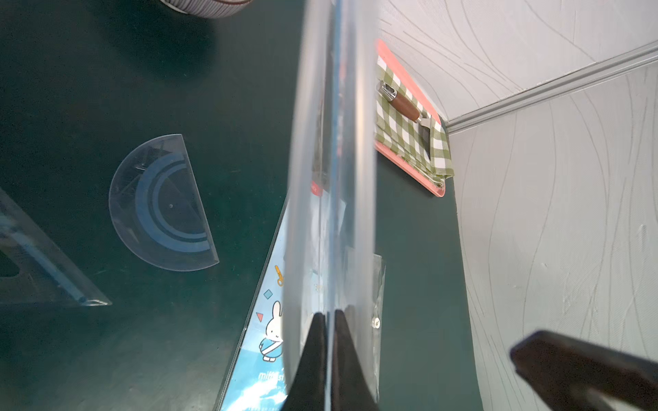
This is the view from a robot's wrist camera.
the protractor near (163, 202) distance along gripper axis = 94 mm
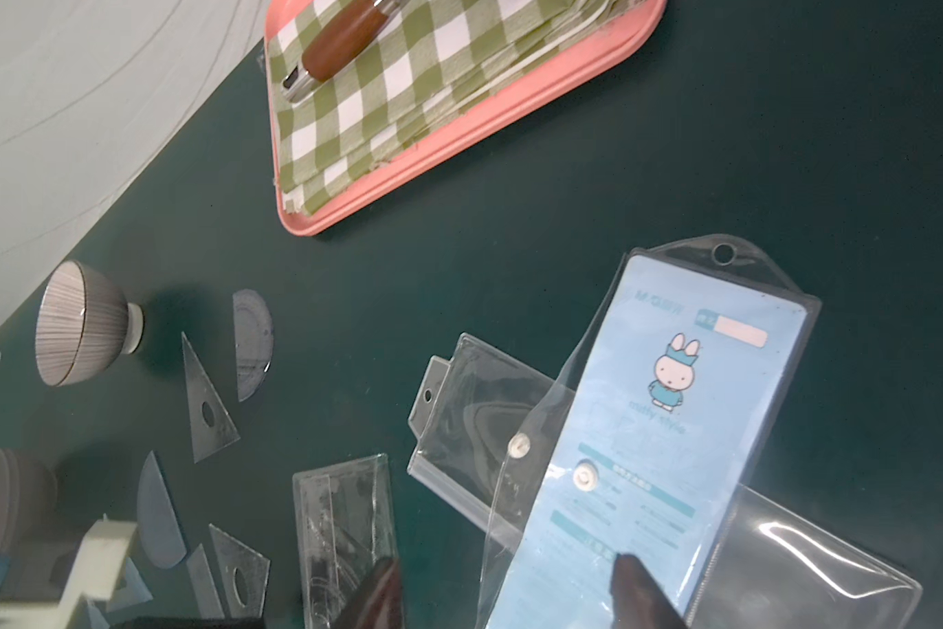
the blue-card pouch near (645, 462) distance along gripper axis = 106 mm
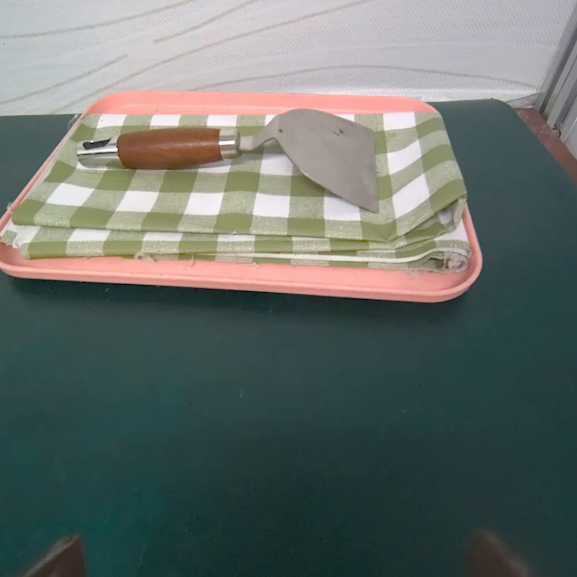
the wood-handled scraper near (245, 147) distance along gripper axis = 263 mm
